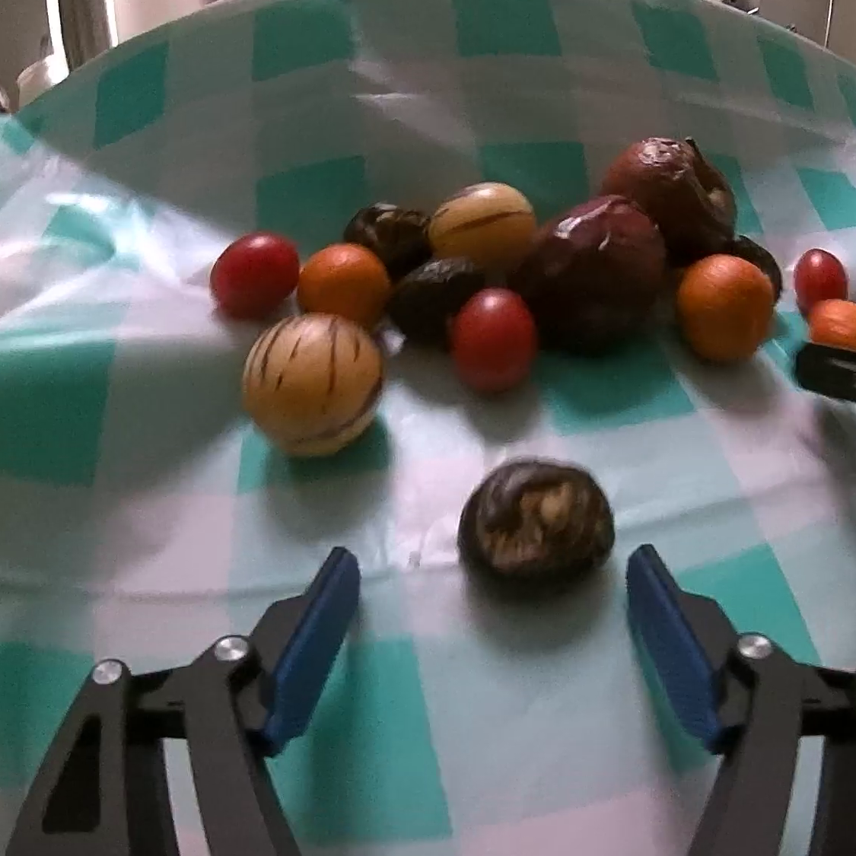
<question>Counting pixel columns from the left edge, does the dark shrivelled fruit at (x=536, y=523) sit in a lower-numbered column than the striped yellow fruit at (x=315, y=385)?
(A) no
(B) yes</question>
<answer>A</answer>
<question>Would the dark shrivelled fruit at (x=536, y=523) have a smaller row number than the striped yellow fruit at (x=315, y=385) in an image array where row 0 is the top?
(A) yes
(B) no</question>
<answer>B</answer>
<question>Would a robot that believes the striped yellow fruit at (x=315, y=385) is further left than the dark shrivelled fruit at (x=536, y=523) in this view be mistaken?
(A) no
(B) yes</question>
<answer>A</answer>
